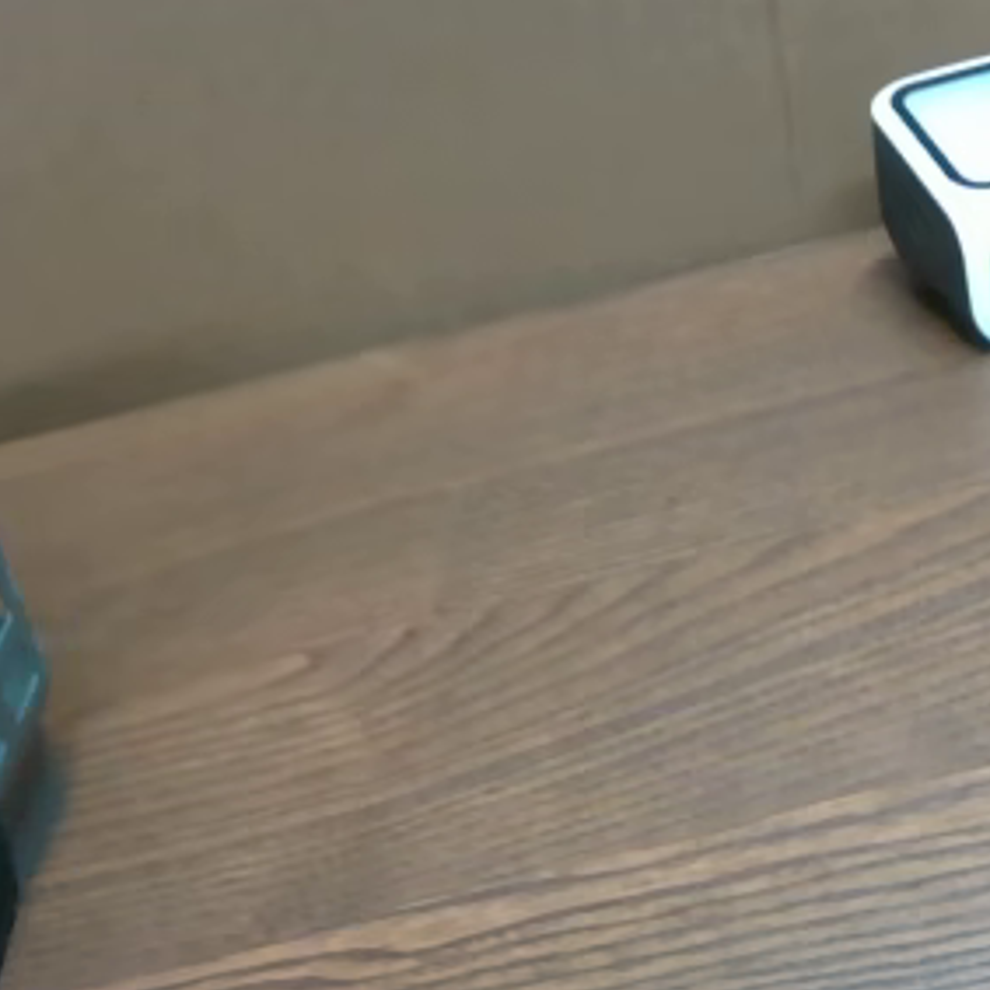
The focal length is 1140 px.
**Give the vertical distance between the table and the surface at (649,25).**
Its height is 13.0cm.

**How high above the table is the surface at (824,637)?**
Its height is 0.0cm.

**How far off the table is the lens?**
The camera is at 24.3cm.

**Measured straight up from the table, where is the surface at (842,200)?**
It's 1.7cm up.

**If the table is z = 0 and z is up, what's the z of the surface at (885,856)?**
It's 0.0cm up.

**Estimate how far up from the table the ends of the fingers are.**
The drop is 16.8cm.

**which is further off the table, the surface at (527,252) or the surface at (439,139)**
The surface at (439,139) is higher.

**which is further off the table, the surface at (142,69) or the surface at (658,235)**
It's the surface at (142,69).

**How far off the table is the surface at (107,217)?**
It's 10.0cm up.

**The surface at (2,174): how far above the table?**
Its height is 13.4cm.

